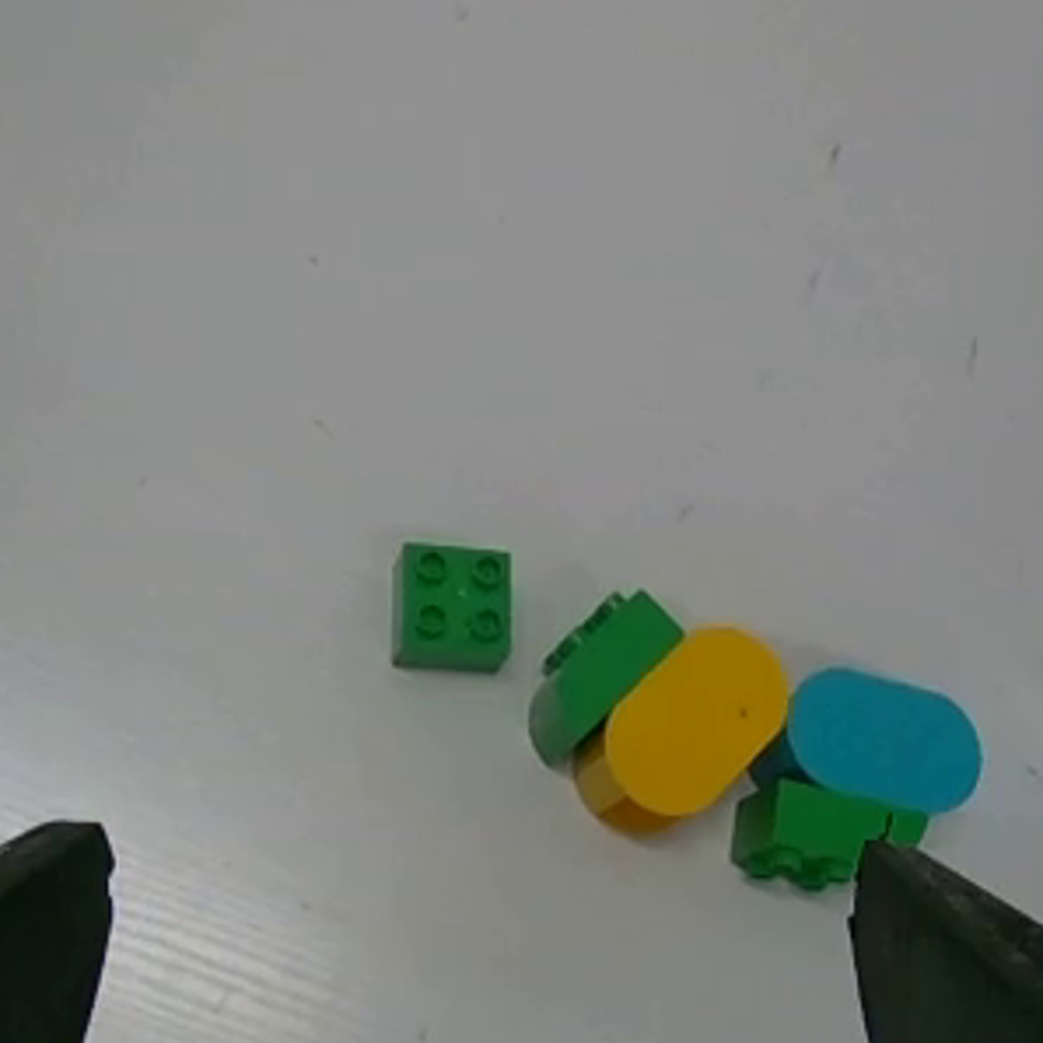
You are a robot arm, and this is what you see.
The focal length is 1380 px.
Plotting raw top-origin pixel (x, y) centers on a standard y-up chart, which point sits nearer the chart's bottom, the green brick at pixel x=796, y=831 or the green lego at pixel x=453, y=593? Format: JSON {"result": "the green lego"}
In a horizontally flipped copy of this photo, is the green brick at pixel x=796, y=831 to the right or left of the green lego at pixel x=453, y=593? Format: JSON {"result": "left"}
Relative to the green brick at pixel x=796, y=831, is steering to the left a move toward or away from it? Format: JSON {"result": "away from"}
